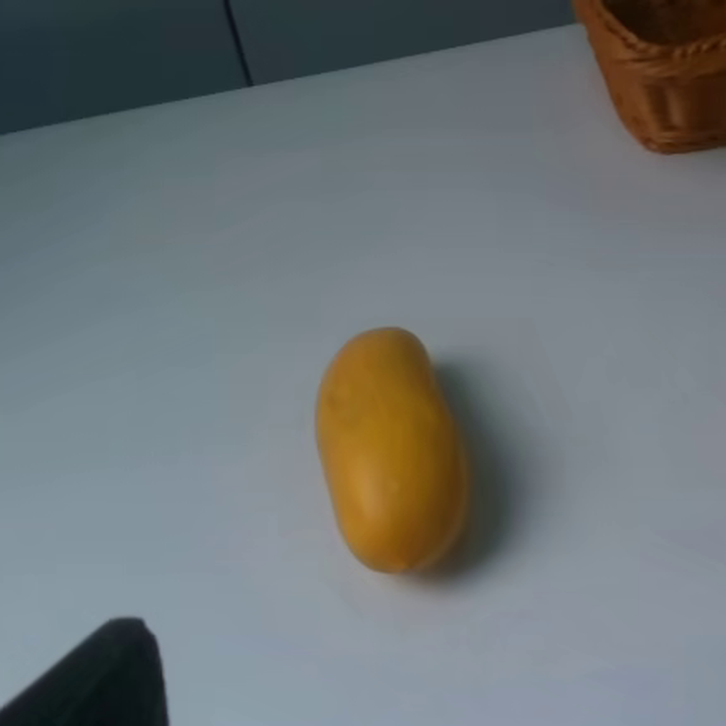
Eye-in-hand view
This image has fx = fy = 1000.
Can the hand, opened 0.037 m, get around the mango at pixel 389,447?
No.
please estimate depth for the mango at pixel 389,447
40.2 cm.
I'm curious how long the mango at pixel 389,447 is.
11.1 cm.
